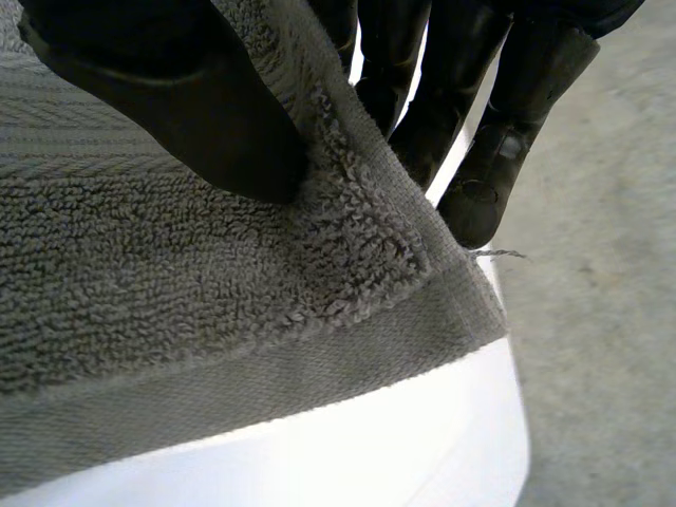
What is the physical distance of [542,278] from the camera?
0.53 meters

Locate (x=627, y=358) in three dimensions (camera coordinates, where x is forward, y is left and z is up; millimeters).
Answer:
(484, -345, -128)

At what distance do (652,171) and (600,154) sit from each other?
55 millimetres

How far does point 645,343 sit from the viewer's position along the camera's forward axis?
474 mm

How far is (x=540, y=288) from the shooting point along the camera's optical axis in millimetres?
536

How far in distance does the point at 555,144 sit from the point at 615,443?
37.1 cm

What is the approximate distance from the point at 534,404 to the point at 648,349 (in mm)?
152

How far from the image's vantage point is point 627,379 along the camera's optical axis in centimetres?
48.6

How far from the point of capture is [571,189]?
506mm

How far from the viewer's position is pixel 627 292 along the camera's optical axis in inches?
18.90

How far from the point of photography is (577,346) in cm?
51.6

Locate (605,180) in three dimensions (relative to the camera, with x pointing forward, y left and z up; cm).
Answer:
(48.4, -31.9, 8.2)

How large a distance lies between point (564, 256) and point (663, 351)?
0.476ft

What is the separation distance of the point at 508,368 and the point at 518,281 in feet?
0.38

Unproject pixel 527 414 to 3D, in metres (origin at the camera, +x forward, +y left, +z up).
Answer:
(0.556, -0.260, -0.222)

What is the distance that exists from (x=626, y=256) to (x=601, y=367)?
0.14m

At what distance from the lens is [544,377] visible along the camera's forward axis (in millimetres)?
542

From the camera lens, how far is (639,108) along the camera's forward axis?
461 mm
